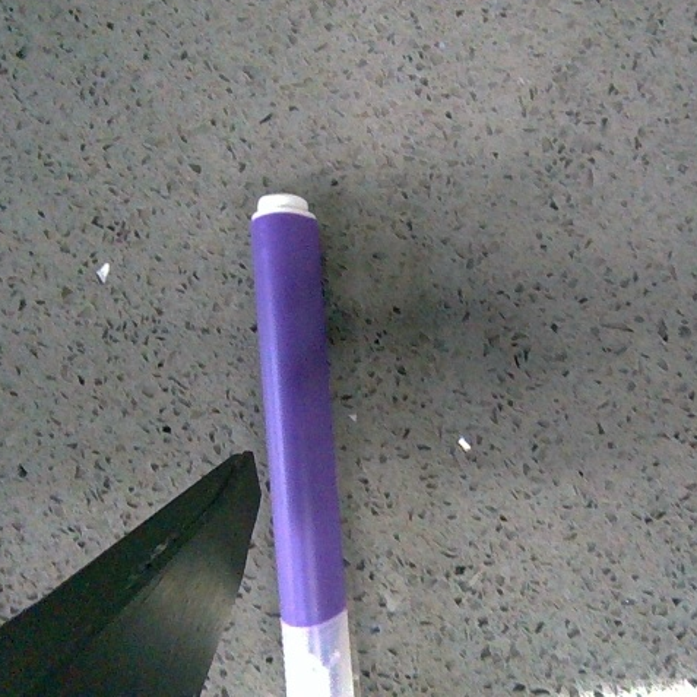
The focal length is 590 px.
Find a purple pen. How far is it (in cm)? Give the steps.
Position in the image: (284, 228)
Edges: (268, 449), (334, 443)
Size in the image = √((334 - 268)² + (449 - 443)²) = 66 px
Real size ≈ 1.5 cm
Distance from the camera = focal length · real size / size in the image = 590 · 1.5 / 66 = 13.4 cm
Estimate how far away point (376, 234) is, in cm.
14.8
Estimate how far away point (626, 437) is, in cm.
14.5
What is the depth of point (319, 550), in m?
0.134
